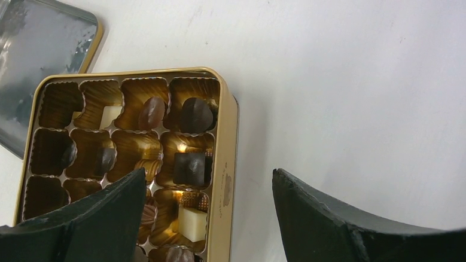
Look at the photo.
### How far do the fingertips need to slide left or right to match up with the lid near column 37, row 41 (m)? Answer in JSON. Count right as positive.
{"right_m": -0.216}

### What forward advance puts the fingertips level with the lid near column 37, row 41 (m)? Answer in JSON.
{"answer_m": 0.221}

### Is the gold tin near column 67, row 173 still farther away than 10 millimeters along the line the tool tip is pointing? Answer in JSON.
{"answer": true}

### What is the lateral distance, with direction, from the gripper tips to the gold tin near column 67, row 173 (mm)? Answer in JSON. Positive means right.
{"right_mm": -119}

